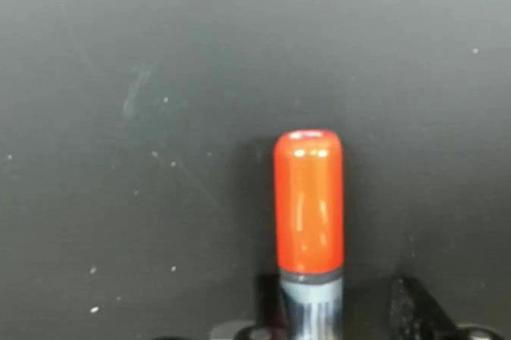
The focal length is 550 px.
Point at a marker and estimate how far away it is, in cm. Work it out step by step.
Pixel: (308, 186)
Edge pixels: (279, 266), (342, 265)
Span in pixels = √((342 - 279)² + (266 - 265)²) = 63 px
Physical span ≈ 1.7 cm
Depth = focal length · physical span / span in pixels = 550 · 1.7 / 63 = 14.8 cm
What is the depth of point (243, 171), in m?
0.157
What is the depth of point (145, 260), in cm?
16.6
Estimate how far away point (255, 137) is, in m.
0.154
